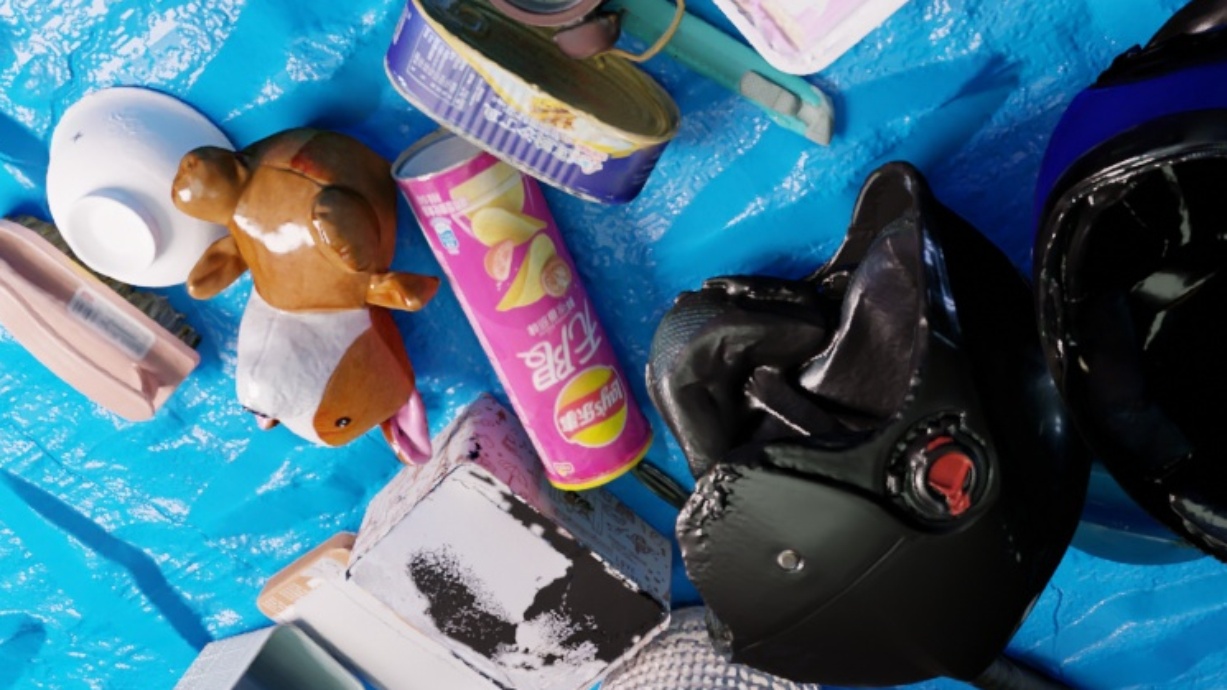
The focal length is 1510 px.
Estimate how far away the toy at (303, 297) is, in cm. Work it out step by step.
Edge pixels: (316, 128), (318, 444)
Real size parallel to the image plane ≈ 17.7 cm
Size in the image = √((318 − 316)² + (444 − 128)²) = 316 px
Depth = focal length × real size / size in the image = 1510 × 17.7 / 316 = 84.6 cm
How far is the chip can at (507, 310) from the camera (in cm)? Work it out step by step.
Edge pixels: (440, 131), (619, 477)
Real size parallel to the image plane ≈ 22.0 cm
Size in the image = √((619 − 440)² + (477 − 131)²) = 390 px
Depth = focal length × real size / size in the image = 1510 × 22.0 / 390 = 85.2 cm
